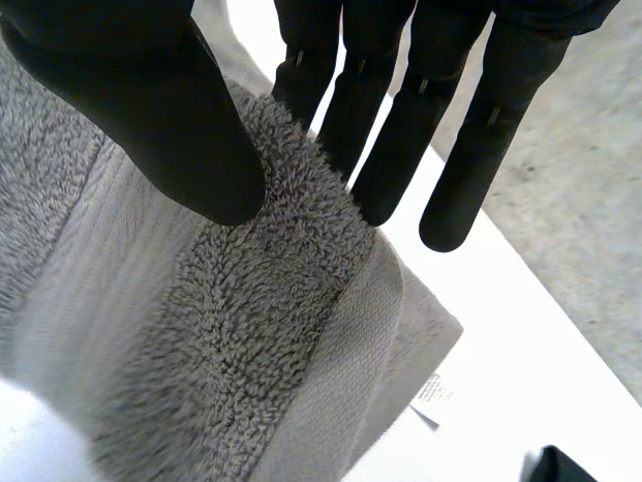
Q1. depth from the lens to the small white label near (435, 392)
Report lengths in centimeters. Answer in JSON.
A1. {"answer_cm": 25.7}

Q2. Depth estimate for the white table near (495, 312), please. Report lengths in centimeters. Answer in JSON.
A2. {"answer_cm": 37.6}

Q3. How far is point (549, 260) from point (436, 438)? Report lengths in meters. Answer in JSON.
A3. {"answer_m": 0.356}

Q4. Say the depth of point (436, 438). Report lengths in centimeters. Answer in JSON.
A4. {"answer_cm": 23.6}

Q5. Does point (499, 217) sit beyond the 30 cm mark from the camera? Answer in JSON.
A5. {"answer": true}

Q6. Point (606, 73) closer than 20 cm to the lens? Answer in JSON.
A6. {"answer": false}

